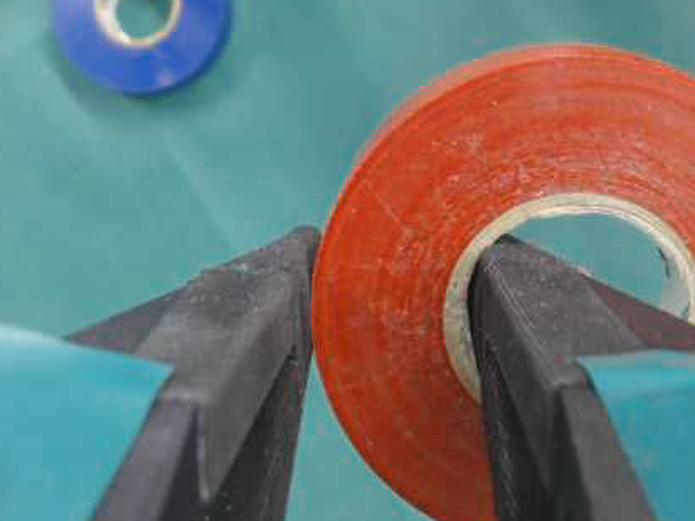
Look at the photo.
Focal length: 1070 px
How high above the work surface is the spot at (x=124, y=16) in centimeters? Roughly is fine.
Its height is 0 cm.
